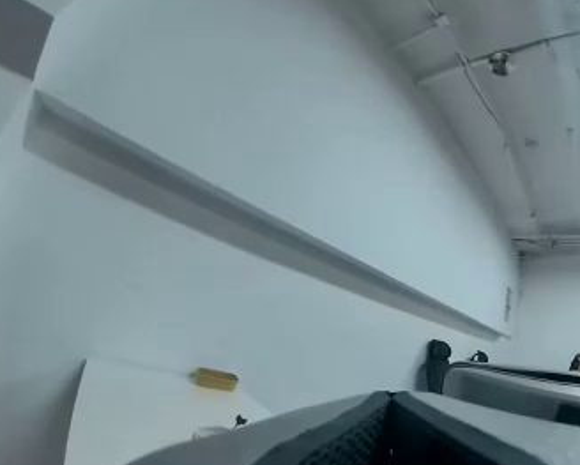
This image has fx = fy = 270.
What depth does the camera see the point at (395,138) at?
1.89m.
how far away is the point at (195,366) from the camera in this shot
1.15m.
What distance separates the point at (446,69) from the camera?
1.90m.
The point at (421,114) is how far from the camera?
2.16m.
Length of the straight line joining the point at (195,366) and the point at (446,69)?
2.78m.
